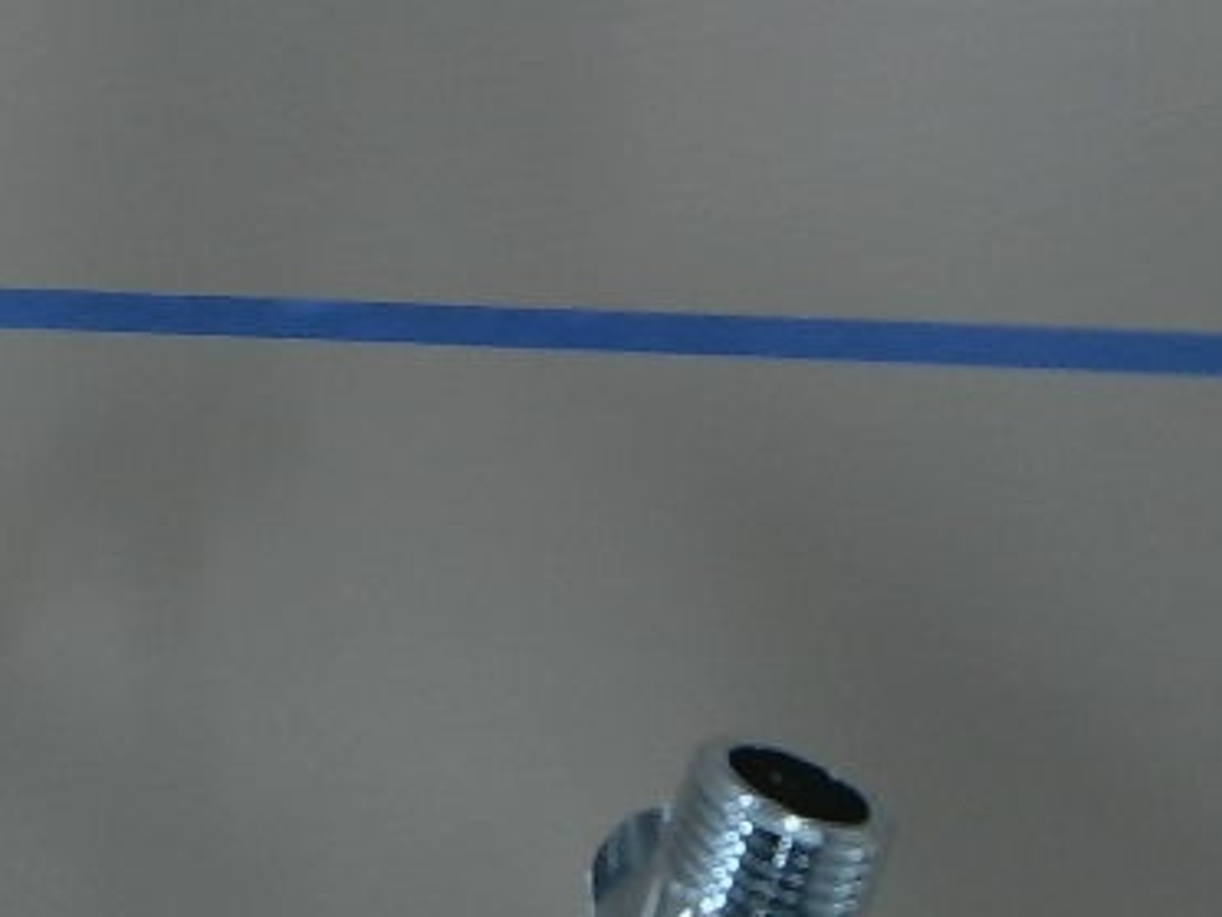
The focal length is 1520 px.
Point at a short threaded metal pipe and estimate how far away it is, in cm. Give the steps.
Pixel: (744, 869)
Opposite edges: (592, 897), (865, 897)
Apparent size = 865 - 592 = 273 px
Real size ~ 2.9 cm
Distance = focal length * real size / apparent size = 1520 * 2.9 / 273 = 16.1 cm
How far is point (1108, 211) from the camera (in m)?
0.35
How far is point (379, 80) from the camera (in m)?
0.37
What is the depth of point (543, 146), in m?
0.36
